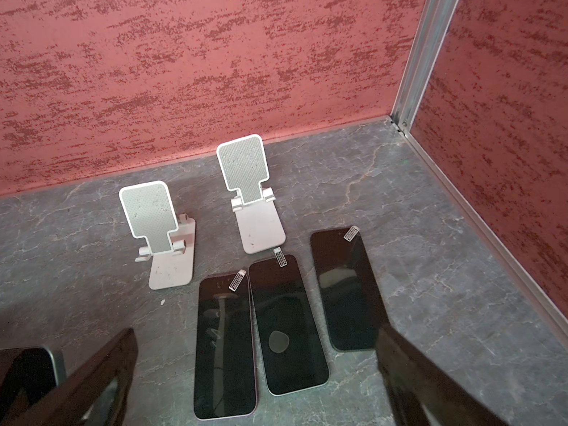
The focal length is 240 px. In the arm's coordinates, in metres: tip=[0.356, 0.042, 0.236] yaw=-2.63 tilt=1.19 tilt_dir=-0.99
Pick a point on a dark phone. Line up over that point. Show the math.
Dark phone: at (296, 369)
Going straight down, the gripper lands at: (291, 400)
Error right in the picture ~ 0.009 m
Error up in the picture ~ 0.026 m
Picture right, in the arm's axes = (cos(yaw), sin(yaw)) = (cos(-2.63), sin(-2.63)) = (-0.872, -0.490)
Picture up, in the arm's axes = (-sin(yaw), cos(yaw)) = (0.490, -0.872)
Move = error right * picture right + error up * picture up = 0.009 * (-0.872, -0.490) + 0.026 * (0.490, -0.872) = (0.005, -0.027) m
Goal = tip + move = (0.356, 0.042) + (0.005, -0.027) = (0.361, 0.015) m
Distance to move = sqrt(0.005**2 + (-0.027)**2) = 0.027 m
Lined up to begin with (within 0.02 m)? 0.027 >= 0.02, so no
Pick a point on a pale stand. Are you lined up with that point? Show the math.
Pale stand: at (168, 230)
Going straight down, the gripper lands at: (291, 400)
Error right in the picture ~ -0.148 m
Error up in the picture ~ 0.172 m
Picture right, in the arm's axes = (cos(yaw), sin(yaw)) = (cos(-2.63), sin(-2.63)) = (-0.872, -0.490)
Picture up, in the arm's axes = (-sin(yaw), cos(yaw)) = (0.490, -0.872)
Move = error right * picture right + error up * picture up = -0.148 * (-0.872, -0.490) + 0.172 * (0.490, -0.872) = (0.213, -0.077) m
Goal = tip + move = (0.356, 0.042) + (0.213, -0.077) = (0.569, -0.035) m
Distance to move = sqrt(0.213**2 + (-0.077)**2) = 0.226 m
Lined up (within 0.02 m)? 0.226 >= 0.02, so no
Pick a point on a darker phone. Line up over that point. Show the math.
Darker phone: at (352, 300)
Going straight down, the gripper lands at: (291, 400)
Error right in the picture ~ 0.086 m
Error up in the picture ~ 0.094 m
Picture right, in the arm's axes = (cos(yaw), sin(yaw)) = (cos(-2.63), sin(-2.63)) = (-0.872, -0.490)
Picture up, in the arm's axes = (-sin(yaw), cos(yaw)) = (0.490, -0.872)
Move = error right * picture right + error up * picture up = 0.086 * (-0.872, -0.490) + 0.094 * (0.490, -0.872) = (-0.029, -0.124) m
Goal = tip + move = (0.356, 0.042) + (-0.029, -0.124) = (0.327, -0.082) m
Distance to move = sqrt((-0.029)**2 + (-0.124)**2) = 0.127 m
Lined up to begin with (within 0.02 m)? 0.127 >= 0.02, so no
